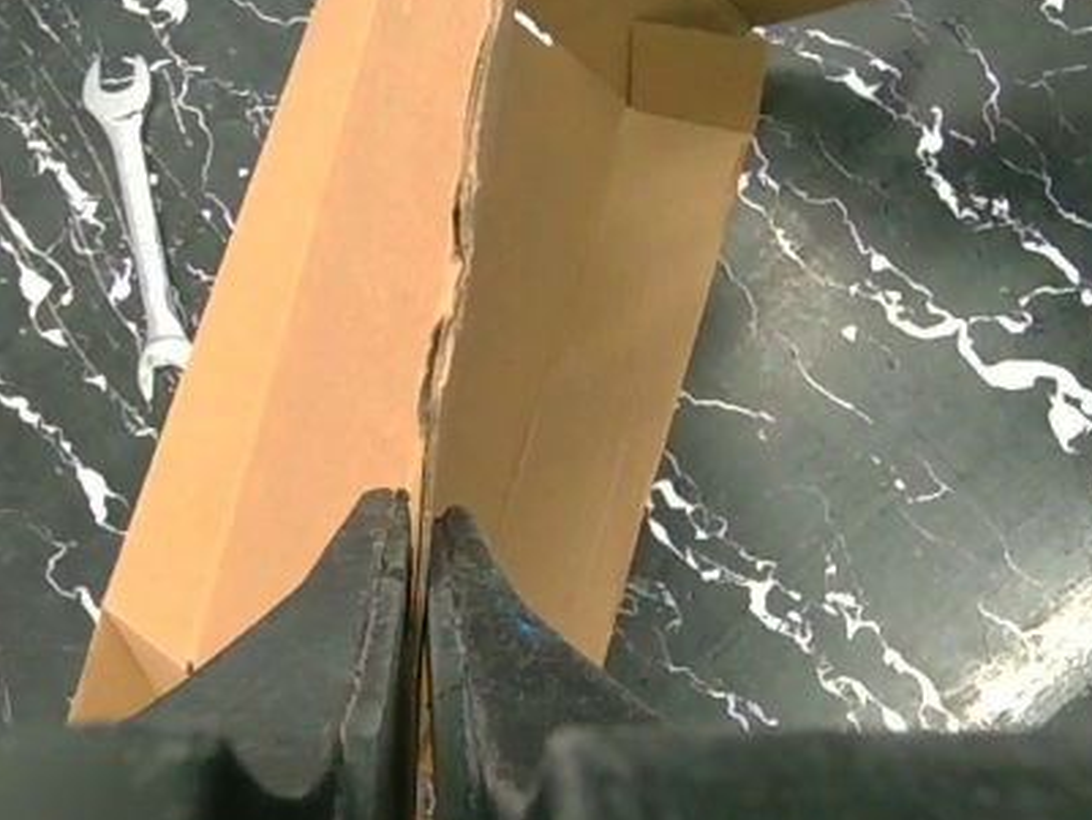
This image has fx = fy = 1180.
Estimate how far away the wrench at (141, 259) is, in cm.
60.9
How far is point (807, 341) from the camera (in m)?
0.499
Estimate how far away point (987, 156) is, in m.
0.492
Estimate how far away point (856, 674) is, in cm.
47.6
